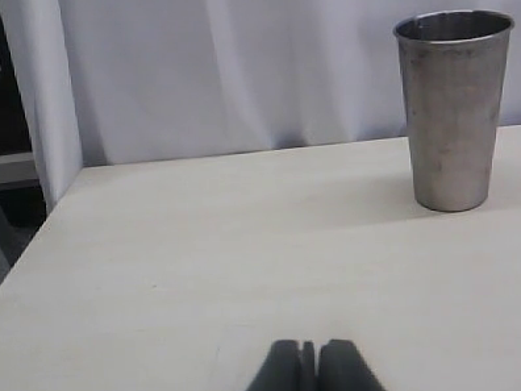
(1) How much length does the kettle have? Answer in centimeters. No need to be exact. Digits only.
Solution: Not found
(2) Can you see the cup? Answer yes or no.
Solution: Yes
